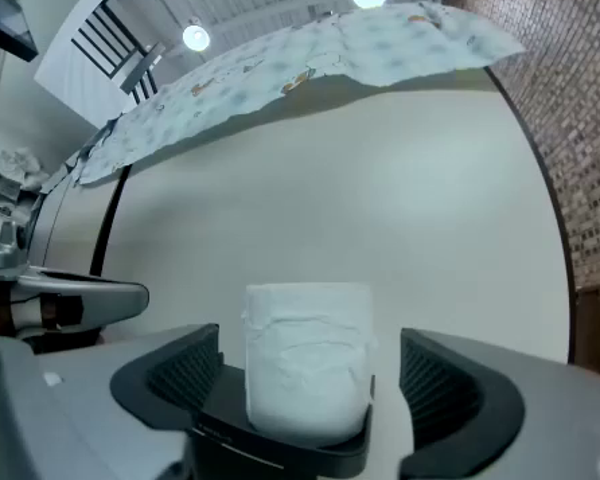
Between the spot at x=244, y=222 and the spot at x=240, y=81, the one lying at greater depth is the spot at x=240, y=81.
The 3D distance between the spot at x=322, y=280 and the spot at x=487, y=304 comes to 0.172m.
In camera coordinates, the spot at x=374, y=381 has a depth of 0.172m.
The depth of the spot at x=322, y=280 is 0.217m.
Looking at the spot at x=487, y=304 and the spot at x=384, y=148, the camera sits closer to the spot at x=487, y=304.
